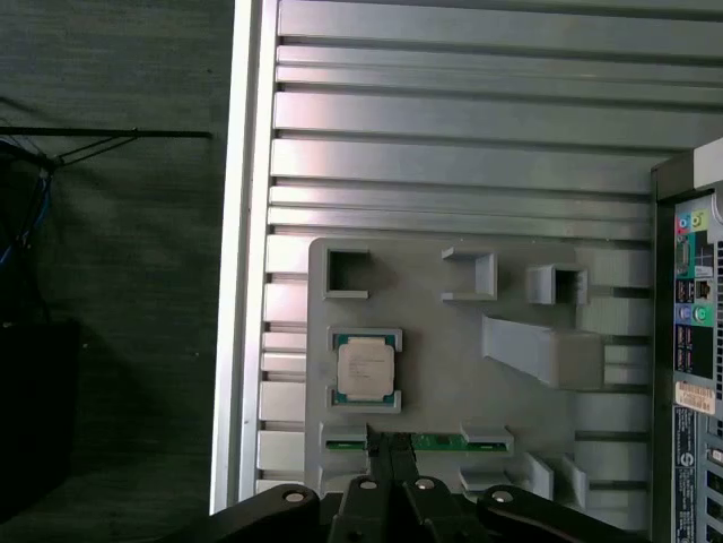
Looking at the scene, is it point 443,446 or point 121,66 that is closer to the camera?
point 443,446

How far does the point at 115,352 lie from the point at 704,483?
1248mm

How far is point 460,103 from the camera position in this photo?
1.226 ft

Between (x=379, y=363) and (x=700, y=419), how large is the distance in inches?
9.69

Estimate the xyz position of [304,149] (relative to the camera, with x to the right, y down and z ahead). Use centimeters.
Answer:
(-4.5, -10.4, 37.1)

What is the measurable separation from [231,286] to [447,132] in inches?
8.64

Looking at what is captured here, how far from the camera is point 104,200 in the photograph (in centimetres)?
121.4

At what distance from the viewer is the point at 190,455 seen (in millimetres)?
1181

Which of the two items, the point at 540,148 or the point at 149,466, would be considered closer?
the point at 540,148

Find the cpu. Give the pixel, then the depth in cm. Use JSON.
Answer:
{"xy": [365, 369], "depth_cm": 34.3}

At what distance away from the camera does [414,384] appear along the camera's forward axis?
359 millimetres

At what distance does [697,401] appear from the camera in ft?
1.068

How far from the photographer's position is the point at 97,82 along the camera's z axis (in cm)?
123.4

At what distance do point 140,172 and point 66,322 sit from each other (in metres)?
0.441

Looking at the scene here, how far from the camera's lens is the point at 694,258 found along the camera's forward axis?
33.3 centimetres

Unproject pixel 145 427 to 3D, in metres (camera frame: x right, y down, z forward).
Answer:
(-0.568, 0.400, 1.180)

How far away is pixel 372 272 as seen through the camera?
0.362m

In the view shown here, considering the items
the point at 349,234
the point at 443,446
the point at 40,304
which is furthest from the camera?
the point at 40,304
